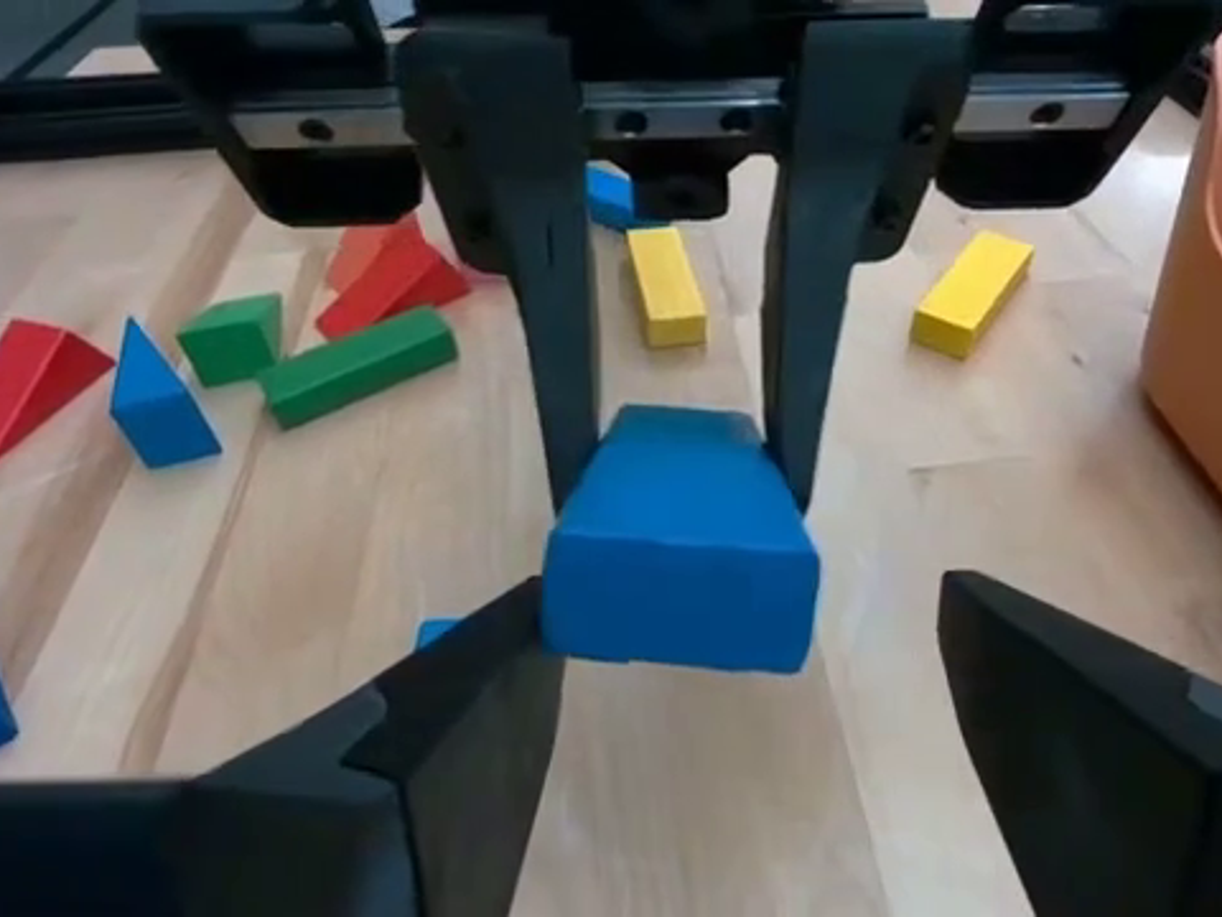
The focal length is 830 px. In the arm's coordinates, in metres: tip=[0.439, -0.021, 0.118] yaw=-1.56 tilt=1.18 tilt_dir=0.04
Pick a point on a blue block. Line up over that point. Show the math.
Blue block: pixel (678, 548)
Going straight down, the gripper lands at: (754, 601)
Gap right in the image ≈ -0.008 m
Gap up in the image ≈ -0.011 m (measured in the arm's xy plane; from this camera angle, the point appears above the landing spot)
Image right, in the arm's axes = (cos(yaw), sin(yaw)) = (cos(-1.56), sin(-1.56)) = (0.011, -1.000)
Image up, in the arm's axes = (-sin(yaw), cos(yaw)) = (1.000, 0.011)
Move = gap right × image right + gap up × image up = -0.008 × (0.011, -1.000) + (-0.011) × (1.000, 0.011) = (-0.011, 0.008) m
Goal = tip + move = (0.439, -0.021) + (-0.011, 0.008) = (0.428, -0.013) m
Length of the move = √((-0.011)² + 0.008²) = 0.014 m
Lined up already (within 0.02 m)? 0.014 < 0.02, so yes
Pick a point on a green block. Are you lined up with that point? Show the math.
Green block: pixel (360, 365)
Going straight down, the gripper lands at: (754, 601)
Gap right in the image ≈ -0.138 m
Gap up in the image ≈ 0.190 m
Image right, in the arm's axes = (cos(yaw), sin(yaw)) = (cos(-1.56), sin(-1.56)) = (0.011, -1.000)
Image up, in the arm's axes = (-sin(yaw), cos(yaw)) = (1.000, 0.011)
Move = gap right × image right + gap up × image up = -0.138 × (0.011, -1.000) + 0.190 × (1.000, 0.011) = (0.188, 0.140) m
Goal = tip + move = (0.439, -0.021) + (0.188, 0.140) = (0.627, 0.119) m
Length of the move = √(0.188² + 0.140²) = 0.234 m
Lined up (within 0.02 m)? 0.234 ≥ 0.02, so no
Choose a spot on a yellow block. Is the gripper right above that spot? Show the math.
Yellow block: pixel (961, 304)
Going straight down, the gripper lands at: (754, 601)
Gap right in the image ≈ 0.099 m
Gap up in the image ≈ 0.222 m
Image right, in the arm's axes = (cos(yaw), sin(yaw)) = (cos(-1.56), sin(-1.56)) = (0.011, -1.000)
Image up, in the arm's axes = (-sin(yaw), cos(yaw)) = (1.000, 0.011)
Move = gap right × image right + gap up × image up = 0.099 × (0.011, -1.000) + 0.222 × (1.000, 0.011) = (0.223, -0.097) m
Goal = tip + move = (0.439, -0.021) + (0.223, -0.097) = (0.662, -0.118) m
Length of the move = √(0.223² + (-0.097)²) = 0.243 m
Lined up (within 0.02 m)? 0.243 ≥ 0.02, so no
